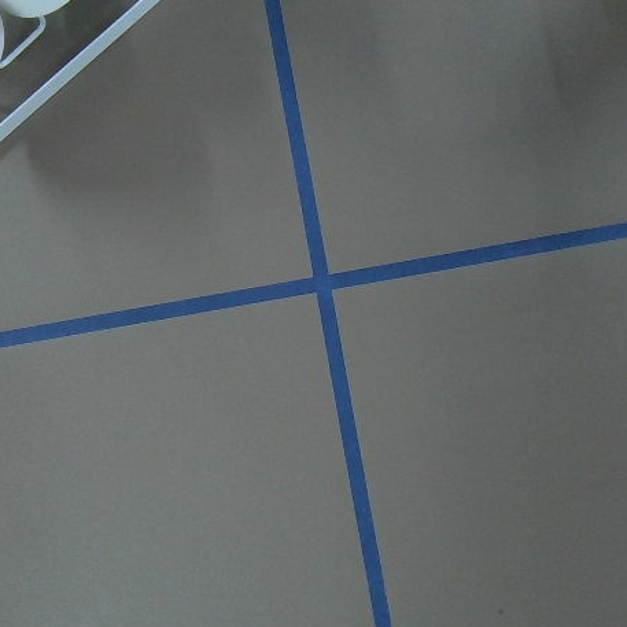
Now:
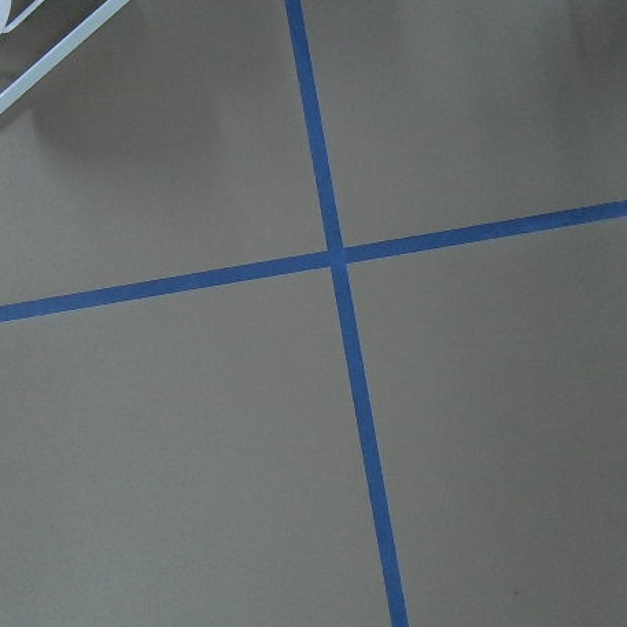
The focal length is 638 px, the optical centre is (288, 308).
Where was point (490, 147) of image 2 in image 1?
[471, 175]
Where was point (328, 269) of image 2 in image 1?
[314, 295]
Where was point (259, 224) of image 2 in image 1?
[247, 251]
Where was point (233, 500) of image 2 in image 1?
[223, 521]
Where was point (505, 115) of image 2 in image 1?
[485, 145]
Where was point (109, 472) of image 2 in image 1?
[101, 495]
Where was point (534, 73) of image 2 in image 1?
[513, 103]
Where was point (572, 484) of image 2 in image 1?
[554, 505]
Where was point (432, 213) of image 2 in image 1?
[415, 240]
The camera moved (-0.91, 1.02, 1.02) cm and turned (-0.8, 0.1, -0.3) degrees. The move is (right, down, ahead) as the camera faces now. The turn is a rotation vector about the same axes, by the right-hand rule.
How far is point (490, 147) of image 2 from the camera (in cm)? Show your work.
In image 1: (471, 175)
Lens distortion: small
With the camera's turn undone = (471, 175) rotated by (0.8, -0.1, 0.3) degrees = (471, 167)
Parallax in y = 167 - 147 = 20 px
Pixels from centre = 167 - 308 = -141 px
Depth = (focal length × move down - pixels from centre × move ahead) / parallax = (638 × 1.02 - (-141) × 1.02) / 20 = (650.76 - (-143.82)) / 20 = 794.58 / 20 = 39.7 cm
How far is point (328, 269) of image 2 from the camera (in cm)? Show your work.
In image 1: (314, 295)
Lens distortion: small
With the camera's turn undone = (314, 295) rotated by (0.8, -0.1, 0.3) degrees = (313, 286)
Parallax in y = 286 - 269 = 17 px
Pixels from centre = 286 - 308 = -22 px
Depth = (focal length × move down - pixels from centre × move ahead) / parallax = (638 × 1.02 - (-22) × 1.02) / 17 = (650.76 - (-22.44)) / 17 = 673.2 / 17 = 39.6 cm
